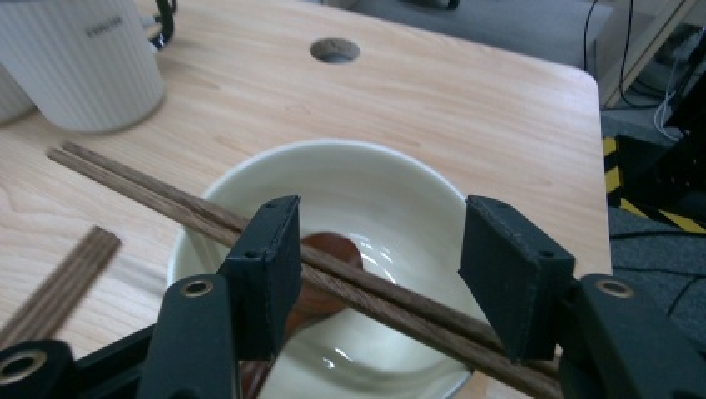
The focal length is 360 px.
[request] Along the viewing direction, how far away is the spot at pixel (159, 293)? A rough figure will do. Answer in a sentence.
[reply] The range from the camera to the spot at pixel (159, 293) is 19 cm.
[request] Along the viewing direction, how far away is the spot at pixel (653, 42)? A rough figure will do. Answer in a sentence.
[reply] The range from the camera to the spot at pixel (653, 42) is 116 cm.
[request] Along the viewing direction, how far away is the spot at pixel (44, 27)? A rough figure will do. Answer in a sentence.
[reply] The range from the camera to the spot at pixel (44, 27) is 20 cm.
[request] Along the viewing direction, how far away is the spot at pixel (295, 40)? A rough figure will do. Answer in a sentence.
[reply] The range from the camera to the spot at pixel (295, 40) is 36 cm.
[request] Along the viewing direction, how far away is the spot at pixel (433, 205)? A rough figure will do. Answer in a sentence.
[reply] The range from the camera to the spot at pixel (433, 205) is 17 cm.
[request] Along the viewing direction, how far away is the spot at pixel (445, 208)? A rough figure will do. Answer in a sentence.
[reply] The range from the camera to the spot at pixel (445, 208) is 16 cm.
